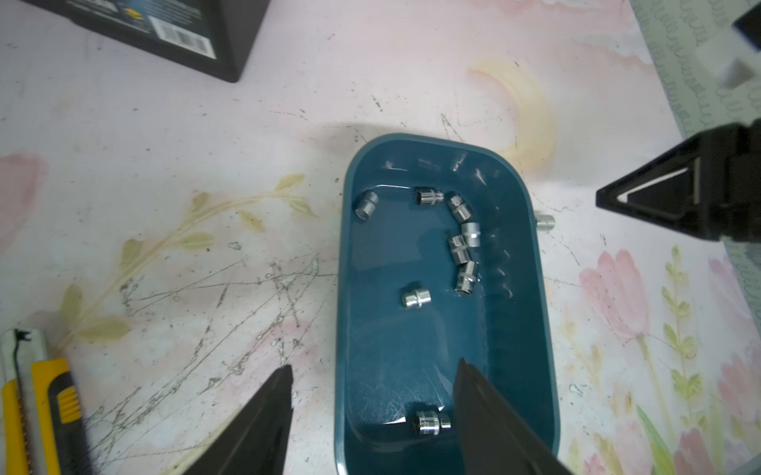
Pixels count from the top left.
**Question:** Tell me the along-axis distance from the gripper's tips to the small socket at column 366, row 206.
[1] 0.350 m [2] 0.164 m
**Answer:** [2] 0.164 m

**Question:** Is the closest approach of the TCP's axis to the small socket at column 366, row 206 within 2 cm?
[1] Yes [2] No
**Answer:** [1] Yes

